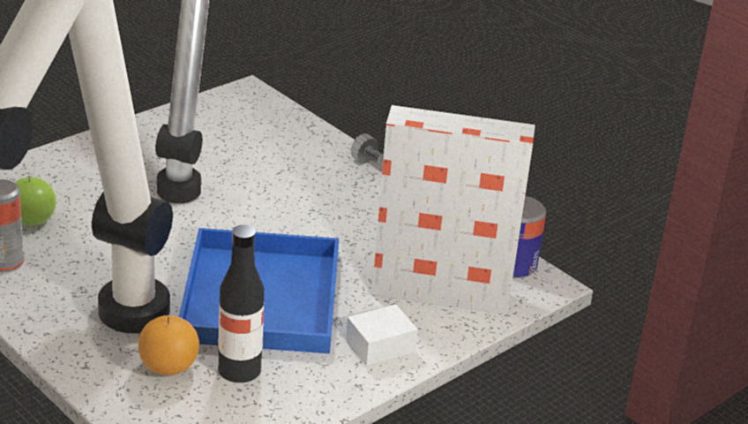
(1) Need to know if the bottle near <241, 312> is further from the camera than the bolt near <366, 149>. Return a boolean.
Solution: false
(2) The bolt near <366, 149> and the bottle near <241, 312>: distance? Round it. Say it as you would aloud.
Solution: sixty-three centimetres
(3) Estimate depth: the tray near <287, 283>. Round it. Say it as you would aloud.
Solution: two hundred twenty-five centimetres
(4) Can you tell if the box near <381, 335> is more than 87 centimetres away from the camera? Return a boolean.
Solution: true
